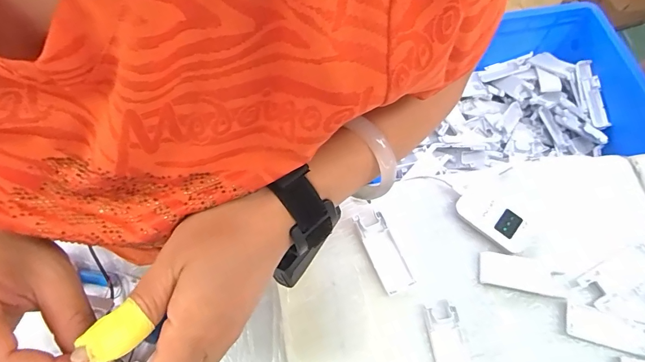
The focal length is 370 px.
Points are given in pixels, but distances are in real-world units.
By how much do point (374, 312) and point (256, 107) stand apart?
33.0 centimetres

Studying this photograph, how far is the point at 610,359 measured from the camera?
430mm

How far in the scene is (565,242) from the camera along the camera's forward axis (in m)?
0.481

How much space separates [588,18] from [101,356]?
3.155 feet

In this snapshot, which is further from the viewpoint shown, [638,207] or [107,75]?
[638,207]

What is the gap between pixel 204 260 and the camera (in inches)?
7.39

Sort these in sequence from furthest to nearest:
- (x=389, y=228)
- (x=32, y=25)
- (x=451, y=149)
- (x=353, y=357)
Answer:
(x=451, y=149), (x=389, y=228), (x=353, y=357), (x=32, y=25)

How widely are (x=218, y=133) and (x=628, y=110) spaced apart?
2.726 ft

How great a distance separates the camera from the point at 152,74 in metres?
0.150

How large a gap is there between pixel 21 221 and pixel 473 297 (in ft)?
1.472

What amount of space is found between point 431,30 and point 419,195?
361 mm

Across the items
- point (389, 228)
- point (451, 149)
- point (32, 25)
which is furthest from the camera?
point (451, 149)

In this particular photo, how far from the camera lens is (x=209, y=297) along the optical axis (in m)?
0.182

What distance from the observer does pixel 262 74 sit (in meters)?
0.171

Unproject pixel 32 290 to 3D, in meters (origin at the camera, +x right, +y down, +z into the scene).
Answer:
(-0.152, 0.057, 0.194)

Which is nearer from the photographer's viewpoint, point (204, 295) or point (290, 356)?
point (204, 295)

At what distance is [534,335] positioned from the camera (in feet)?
1.448

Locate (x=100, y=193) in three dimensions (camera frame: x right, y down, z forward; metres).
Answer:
(-0.120, 0.007, 0.200)

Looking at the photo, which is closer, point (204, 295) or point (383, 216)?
point (204, 295)

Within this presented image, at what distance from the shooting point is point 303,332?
1.390 feet

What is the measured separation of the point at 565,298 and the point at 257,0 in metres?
0.493

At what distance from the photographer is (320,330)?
425 millimetres

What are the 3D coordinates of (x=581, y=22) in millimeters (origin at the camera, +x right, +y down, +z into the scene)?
(538, -329, 766)
